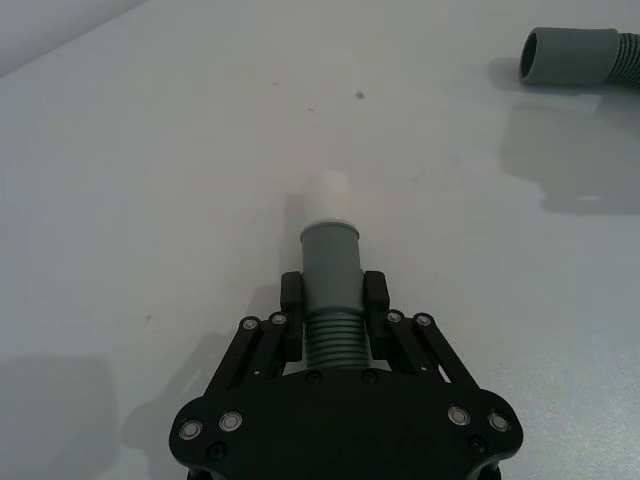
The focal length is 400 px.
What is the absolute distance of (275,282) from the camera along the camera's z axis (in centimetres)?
17.6

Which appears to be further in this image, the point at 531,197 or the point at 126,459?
the point at 531,197

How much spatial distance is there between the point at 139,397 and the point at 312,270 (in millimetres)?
83

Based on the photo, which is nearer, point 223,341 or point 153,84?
point 223,341

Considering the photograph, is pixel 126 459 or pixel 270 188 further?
pixel 270 188

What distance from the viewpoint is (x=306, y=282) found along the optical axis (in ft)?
0.502

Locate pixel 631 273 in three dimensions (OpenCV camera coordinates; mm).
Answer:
(147, 15, 183)

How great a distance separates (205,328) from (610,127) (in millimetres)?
250

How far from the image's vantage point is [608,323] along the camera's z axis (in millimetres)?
170

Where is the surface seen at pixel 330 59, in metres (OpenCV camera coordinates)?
(0.007, -0.110, 0.237)

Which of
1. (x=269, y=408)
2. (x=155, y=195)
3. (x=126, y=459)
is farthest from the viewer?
(x=155, y=195)

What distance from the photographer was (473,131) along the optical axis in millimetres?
215

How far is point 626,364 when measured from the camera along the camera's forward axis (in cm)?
16.2

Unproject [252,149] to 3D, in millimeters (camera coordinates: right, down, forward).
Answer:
(-35, -48, 206)

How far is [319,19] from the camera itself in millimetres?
256

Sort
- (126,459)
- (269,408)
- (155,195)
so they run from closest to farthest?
(269,408) → (126,459) → (155,195)

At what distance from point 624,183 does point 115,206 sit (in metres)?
0.265

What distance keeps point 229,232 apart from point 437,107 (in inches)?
5.35

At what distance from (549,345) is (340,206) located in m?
0.104

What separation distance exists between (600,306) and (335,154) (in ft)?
0.464

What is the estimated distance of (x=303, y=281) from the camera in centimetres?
15.5

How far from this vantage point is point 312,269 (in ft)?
0.512

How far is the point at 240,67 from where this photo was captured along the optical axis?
0.780 ft
